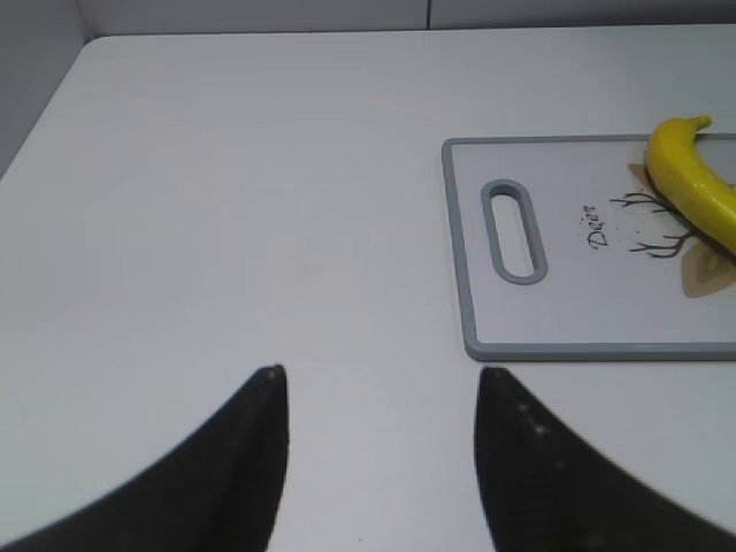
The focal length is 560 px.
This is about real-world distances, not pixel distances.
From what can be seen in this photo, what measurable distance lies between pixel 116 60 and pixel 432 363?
19.81 inches

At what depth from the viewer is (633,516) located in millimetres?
68

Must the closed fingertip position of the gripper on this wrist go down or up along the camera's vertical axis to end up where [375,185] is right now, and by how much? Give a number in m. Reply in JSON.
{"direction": "up", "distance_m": 0.096}

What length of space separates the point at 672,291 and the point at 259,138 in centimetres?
37.4

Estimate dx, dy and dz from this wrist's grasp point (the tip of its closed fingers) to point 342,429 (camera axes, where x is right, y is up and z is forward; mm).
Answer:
(-21, -74, 231)

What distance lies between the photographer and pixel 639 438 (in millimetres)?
346

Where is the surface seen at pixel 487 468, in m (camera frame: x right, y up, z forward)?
(0.022, -0.041, 0.109)

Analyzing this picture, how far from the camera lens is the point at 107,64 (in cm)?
62.7

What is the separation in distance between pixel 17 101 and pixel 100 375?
31.2cm

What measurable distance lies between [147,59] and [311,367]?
440mm

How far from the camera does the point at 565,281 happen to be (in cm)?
41.5

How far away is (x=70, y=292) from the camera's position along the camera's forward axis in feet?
1.394

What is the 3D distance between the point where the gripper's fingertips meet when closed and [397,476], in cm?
23.3

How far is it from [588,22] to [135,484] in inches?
28.40

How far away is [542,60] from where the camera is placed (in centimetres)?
61.2

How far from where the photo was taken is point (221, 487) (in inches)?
2.98

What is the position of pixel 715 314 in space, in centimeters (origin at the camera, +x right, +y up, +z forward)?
(23.8, -3.9, 39.4)

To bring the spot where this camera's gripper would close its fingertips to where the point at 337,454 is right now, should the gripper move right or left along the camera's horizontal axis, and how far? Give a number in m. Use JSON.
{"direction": "left", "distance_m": 0.023}

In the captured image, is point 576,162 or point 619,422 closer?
point 619,422

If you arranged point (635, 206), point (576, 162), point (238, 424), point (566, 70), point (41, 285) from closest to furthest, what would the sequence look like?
point (238, 424) → point (41, 285) → point (635, 206) → point (576, 162) → point (566, 70)

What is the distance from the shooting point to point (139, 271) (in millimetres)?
436

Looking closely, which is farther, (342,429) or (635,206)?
(635,206)

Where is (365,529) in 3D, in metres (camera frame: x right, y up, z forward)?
(-0.004, -0.150, 0.314)

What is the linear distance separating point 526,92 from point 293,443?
0.416 m

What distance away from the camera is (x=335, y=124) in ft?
1.801

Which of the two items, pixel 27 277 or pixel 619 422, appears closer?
pixel 619 422

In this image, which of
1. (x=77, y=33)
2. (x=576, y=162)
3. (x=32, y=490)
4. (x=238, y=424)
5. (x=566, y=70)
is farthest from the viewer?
(x=77, y=33)
